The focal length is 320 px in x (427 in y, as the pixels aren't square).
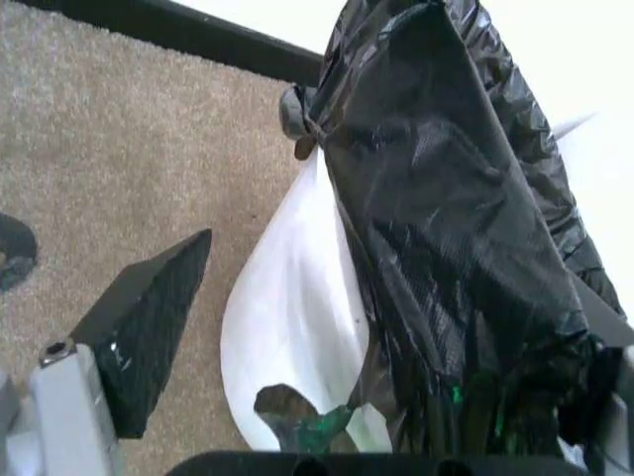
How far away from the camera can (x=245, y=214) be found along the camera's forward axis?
0.419 meters

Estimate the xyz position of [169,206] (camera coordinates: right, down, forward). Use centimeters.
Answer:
(-16.9, -3.0, 37.0)

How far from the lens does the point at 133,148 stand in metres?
0.366

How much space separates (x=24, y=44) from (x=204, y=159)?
0.195 m

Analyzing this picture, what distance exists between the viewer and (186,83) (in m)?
0.424

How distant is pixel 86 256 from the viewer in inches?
12.31

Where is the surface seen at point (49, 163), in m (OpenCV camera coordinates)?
(-0.267, -0.059, 0.317)

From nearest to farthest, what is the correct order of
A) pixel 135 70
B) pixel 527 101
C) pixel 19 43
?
pixel 527 101 < pixel 19 43 < pixel 135 70

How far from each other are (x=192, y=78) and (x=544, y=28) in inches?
22.76

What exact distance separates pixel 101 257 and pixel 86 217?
0.115ft

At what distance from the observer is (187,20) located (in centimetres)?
40.3

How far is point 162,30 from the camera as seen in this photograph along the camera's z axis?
401 millimetres

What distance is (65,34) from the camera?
1.165 feet

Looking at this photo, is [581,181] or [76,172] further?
[581,181]

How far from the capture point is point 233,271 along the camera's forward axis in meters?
0.388

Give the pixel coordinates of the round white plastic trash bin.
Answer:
(292,337)

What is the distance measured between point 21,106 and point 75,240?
11.6 centimetres
